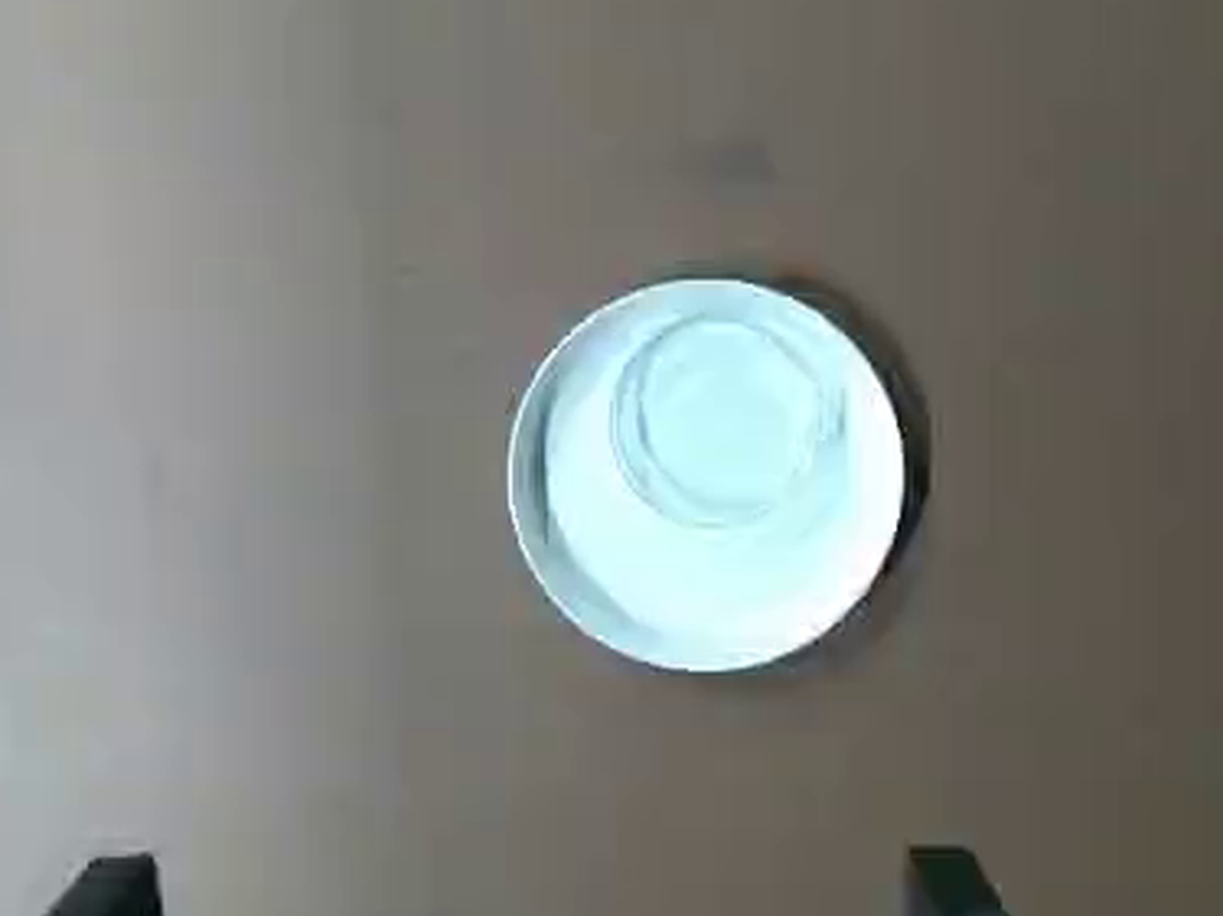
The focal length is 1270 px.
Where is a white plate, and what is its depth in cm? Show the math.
Pixel: (709, 461)
Edges: (510, 474), (905, 474)
Span in the image = 905 - 510 = 395 px
Real span ~ 18.5 cm
Depth = focal length * real span / span in the image = 1270 * 18.5 / 395 = 59.5 cm
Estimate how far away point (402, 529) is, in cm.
61.4
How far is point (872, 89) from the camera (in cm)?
59.0
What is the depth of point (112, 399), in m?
0.610
